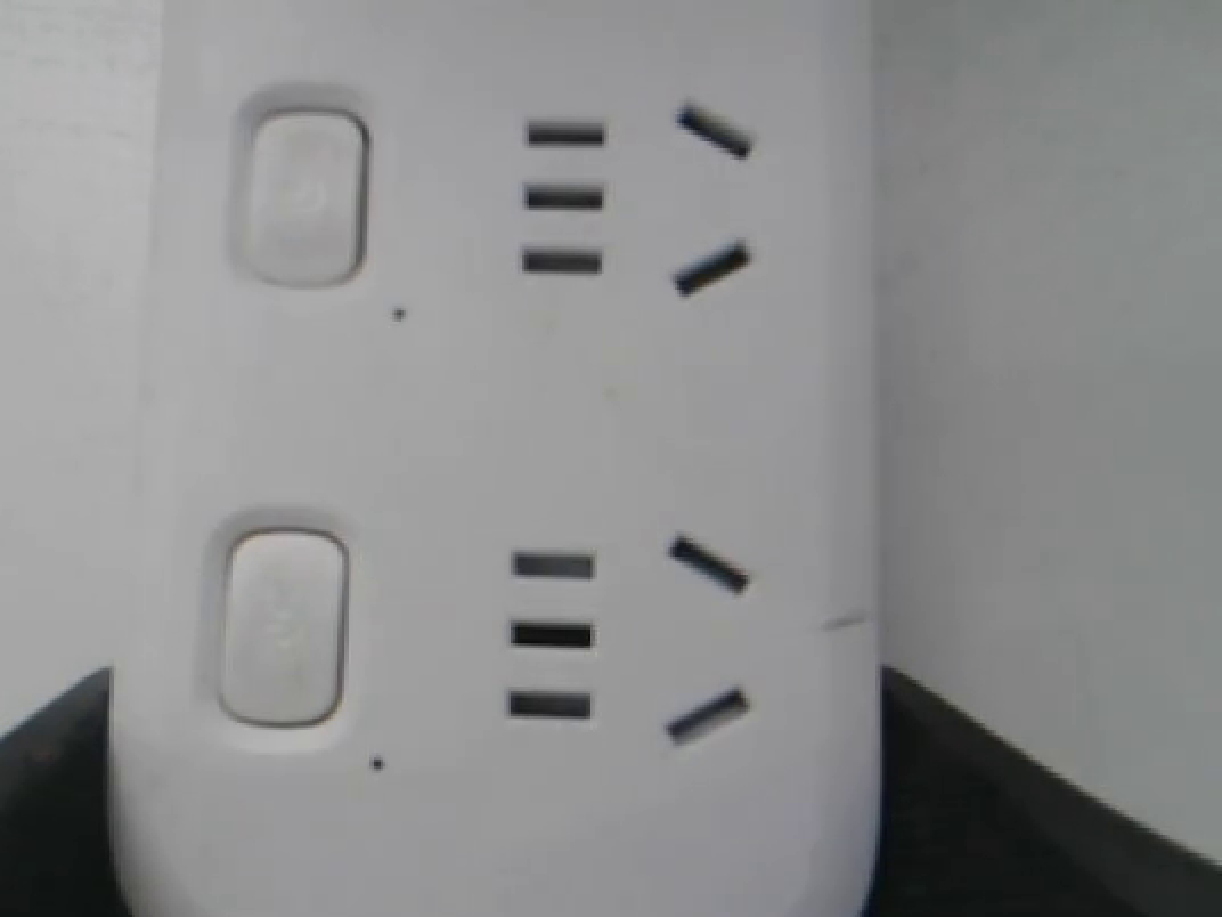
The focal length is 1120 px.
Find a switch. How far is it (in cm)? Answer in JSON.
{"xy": [288, 575], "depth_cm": 9.9}
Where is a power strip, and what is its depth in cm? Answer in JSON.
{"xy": [495, 708], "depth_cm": 9.6}
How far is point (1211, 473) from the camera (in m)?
0.132
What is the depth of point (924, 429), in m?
0.132
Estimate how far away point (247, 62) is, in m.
0.108
